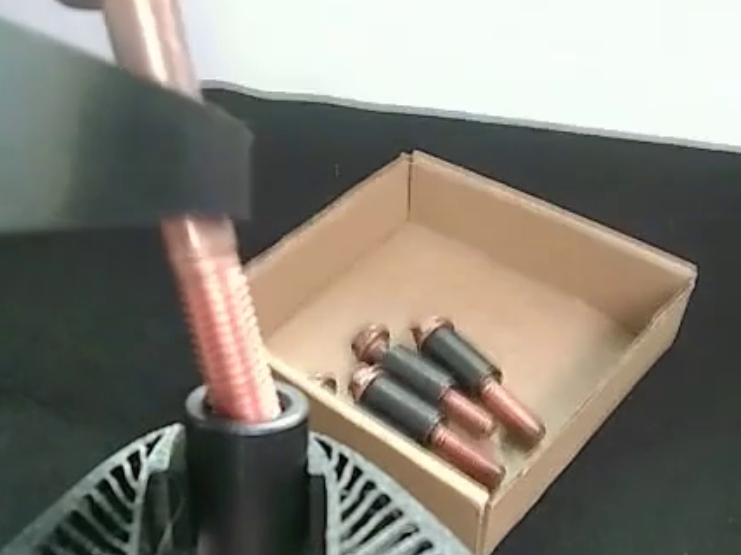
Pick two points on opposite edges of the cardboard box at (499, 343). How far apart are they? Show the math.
True size ~ 17.1 cm
Edge pixels: (334, 202), (598, 427)
Apparent size = sqrt((598 - 334)**2 + (427 - 202)**2) = 347 px
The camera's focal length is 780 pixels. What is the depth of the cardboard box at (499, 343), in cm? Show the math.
Distance from the camera = focal length * true size / apparent size = 780 * 17.1 / 347 = 38.4 cm
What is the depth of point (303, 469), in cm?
12.2
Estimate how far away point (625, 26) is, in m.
0.457
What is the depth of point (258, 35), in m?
0.567
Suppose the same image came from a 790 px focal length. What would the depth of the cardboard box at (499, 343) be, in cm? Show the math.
Distance from the camera = focal length * true size / apparent size = 790 * 17.1 / 347 = 38.9 cm
